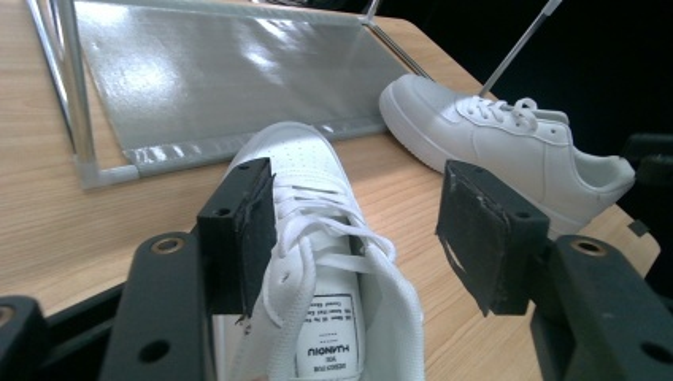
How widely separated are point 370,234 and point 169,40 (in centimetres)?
33.4

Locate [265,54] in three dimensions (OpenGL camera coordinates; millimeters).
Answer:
(-88, 169, -426)

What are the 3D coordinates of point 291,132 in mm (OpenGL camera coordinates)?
(-35, 45, -266)

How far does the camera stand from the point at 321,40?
1.658 feet

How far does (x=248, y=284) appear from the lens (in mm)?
82

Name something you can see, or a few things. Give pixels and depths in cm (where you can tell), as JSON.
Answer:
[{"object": "wire rack", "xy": [88, 170]}, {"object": "wooden table", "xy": [46, 221], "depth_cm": 21.3}]

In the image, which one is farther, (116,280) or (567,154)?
(567,154)

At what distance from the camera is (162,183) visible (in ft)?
0.855

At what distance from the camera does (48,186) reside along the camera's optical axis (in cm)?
22.7

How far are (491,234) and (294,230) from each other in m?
0.102

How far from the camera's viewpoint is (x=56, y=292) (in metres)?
0.191

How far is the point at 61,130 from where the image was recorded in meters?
0.256

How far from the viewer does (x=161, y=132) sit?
28.7cm

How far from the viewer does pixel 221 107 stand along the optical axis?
33.5 centimetres

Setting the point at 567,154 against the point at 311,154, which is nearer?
the point at 311,154

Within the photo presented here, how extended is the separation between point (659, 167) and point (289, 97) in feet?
1.142

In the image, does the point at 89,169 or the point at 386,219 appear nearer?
the point at 89,169

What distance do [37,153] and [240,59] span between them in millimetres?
226
